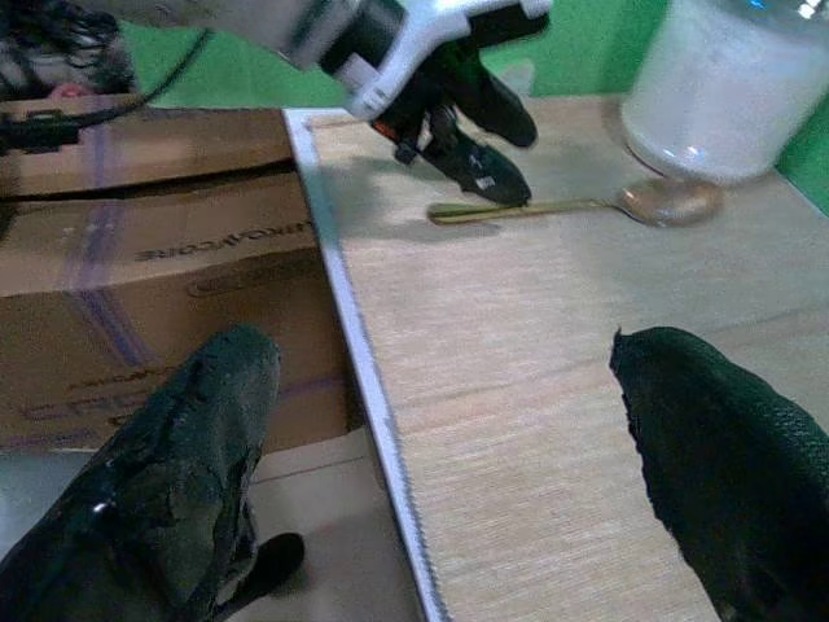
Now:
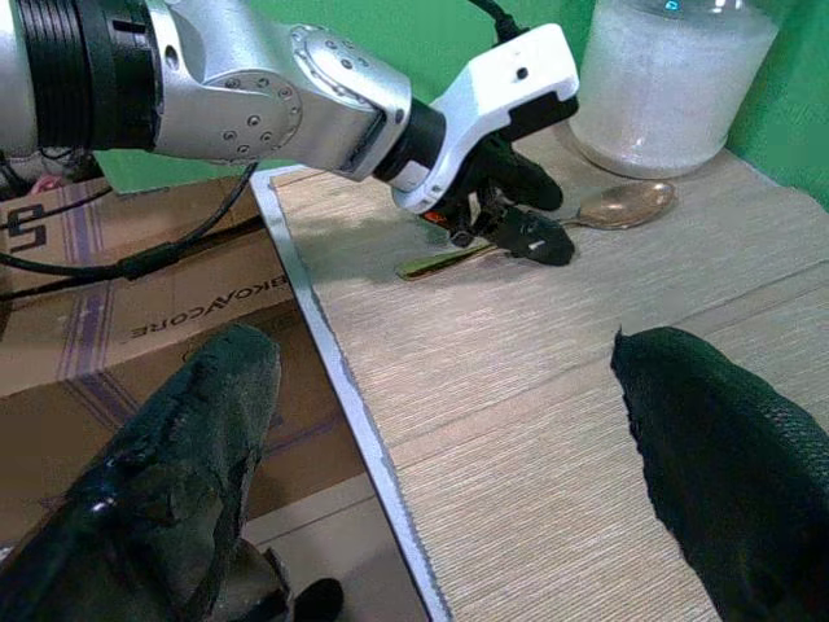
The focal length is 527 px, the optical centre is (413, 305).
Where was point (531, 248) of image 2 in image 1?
moved
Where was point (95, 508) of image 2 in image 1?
on the gripper
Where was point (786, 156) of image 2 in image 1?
out of view
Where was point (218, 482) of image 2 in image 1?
on the gripper
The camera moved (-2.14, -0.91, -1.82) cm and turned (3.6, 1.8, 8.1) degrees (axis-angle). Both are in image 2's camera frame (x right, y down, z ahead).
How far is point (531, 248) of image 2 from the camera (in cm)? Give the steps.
In image 1: it moved, so can't triangulate
Depth ≈ 34.0 cm
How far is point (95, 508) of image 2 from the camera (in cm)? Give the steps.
In image 1: it moves with the camera, so can't triangulate
Depth ≈ 5.6 cm
